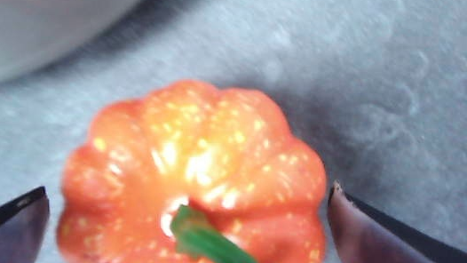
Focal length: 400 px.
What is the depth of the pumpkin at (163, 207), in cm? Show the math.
True size ≈ 7.0 cm
Edges: (63, 207), (318, 207)
Apparent size = 318 - 63 = 255 px
Distance from the camera = focal length · true size / apparent size = 400 · 7.0 / 255 = 11.0 cm
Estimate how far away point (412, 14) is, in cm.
16.3
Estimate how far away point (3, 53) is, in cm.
14.2
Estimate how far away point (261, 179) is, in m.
0.10
